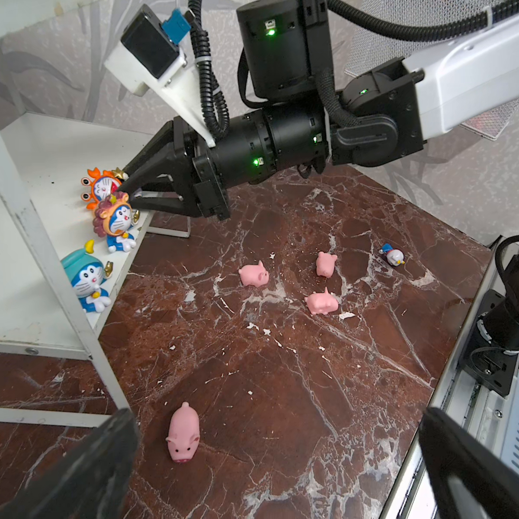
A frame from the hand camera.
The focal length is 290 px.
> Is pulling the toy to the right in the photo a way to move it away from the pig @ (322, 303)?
No.
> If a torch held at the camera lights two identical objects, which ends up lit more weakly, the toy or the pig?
The pig.
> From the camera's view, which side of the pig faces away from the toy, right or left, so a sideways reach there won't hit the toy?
Right.
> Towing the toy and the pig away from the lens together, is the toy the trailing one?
Yes.
